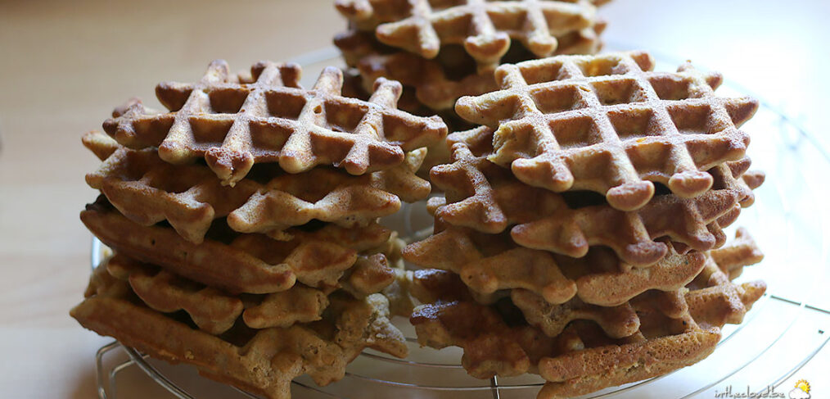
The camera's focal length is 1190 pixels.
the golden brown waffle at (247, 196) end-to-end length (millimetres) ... 113
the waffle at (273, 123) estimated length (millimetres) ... 117
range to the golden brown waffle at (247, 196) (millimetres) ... 399
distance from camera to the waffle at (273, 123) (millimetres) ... 410
